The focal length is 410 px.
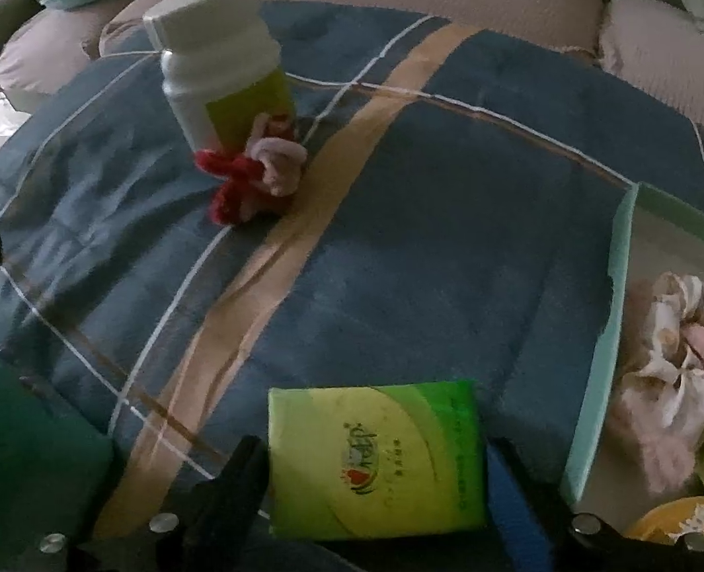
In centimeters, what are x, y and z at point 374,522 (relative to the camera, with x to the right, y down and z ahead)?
(0.5, 6.1, 9.2)

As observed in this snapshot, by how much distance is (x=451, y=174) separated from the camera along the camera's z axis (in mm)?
178

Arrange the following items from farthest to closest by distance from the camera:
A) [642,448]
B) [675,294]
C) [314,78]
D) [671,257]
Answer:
1. [314,78]
2. [671,257]
3. [675,294]
4. [642,448]

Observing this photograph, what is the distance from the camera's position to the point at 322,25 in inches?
11.13

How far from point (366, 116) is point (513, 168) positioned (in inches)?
3.19

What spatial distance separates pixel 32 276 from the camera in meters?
0.18

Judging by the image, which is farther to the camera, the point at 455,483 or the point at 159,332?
the point at 159,332

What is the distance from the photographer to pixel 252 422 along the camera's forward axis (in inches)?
5.21

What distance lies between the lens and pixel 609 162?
0.587 ft

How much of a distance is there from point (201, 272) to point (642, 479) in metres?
0.19

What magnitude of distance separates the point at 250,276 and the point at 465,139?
0.12 metres

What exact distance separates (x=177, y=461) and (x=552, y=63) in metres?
0.33

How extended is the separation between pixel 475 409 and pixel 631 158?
180 mm

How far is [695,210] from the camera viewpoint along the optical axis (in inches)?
5.08

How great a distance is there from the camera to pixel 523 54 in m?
0.24

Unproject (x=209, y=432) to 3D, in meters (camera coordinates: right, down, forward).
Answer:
(-0.051, 0.051, 0.132)

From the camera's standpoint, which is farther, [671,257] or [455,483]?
[671,257]

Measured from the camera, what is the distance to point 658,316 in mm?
113

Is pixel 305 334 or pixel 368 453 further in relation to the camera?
pixel 305 334

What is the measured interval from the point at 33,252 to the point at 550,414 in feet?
0.92

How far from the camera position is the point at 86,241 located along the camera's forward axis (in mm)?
186

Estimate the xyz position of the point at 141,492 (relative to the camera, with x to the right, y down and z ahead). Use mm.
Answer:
(-80, 74, 122)

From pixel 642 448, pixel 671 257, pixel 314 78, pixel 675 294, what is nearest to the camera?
pixel 642 448
